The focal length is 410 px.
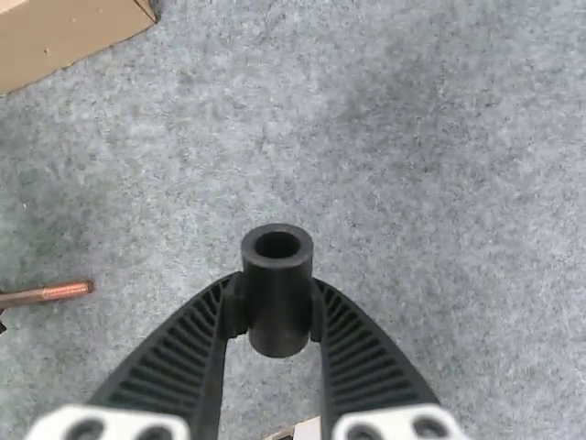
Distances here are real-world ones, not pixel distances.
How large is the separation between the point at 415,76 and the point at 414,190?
0.07 m

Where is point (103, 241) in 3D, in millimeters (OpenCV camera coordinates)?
(-133, 14, 279)

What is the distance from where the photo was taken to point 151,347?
9.4 centimetres

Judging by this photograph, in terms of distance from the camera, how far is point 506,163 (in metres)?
0.26

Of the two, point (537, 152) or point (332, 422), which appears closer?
point (332, 422)

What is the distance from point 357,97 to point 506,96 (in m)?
0.09

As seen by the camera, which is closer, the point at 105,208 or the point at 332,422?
the point at 332,422

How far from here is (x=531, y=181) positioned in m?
0.26

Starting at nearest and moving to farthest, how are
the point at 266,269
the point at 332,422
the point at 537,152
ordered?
the point at 332,422
the point at 266,269
the point at 537,152

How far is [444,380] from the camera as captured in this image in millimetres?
261

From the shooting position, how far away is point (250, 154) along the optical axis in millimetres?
272

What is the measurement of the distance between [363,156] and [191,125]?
11.6cm

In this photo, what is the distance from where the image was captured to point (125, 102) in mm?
279

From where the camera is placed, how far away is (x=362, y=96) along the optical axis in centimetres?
26.7

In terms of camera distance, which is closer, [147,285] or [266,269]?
[266,269]

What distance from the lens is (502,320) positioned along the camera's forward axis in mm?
259

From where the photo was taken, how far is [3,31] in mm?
226

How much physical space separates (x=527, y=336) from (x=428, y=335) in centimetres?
6.0

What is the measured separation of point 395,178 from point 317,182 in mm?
50

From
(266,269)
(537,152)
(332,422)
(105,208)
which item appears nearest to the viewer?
(332,422)

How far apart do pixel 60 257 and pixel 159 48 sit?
0.511ft

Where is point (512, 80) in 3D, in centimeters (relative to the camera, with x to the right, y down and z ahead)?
(13.2, -8.8, 26.0)

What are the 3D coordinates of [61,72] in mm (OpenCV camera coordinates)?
(-164, -101, 283)
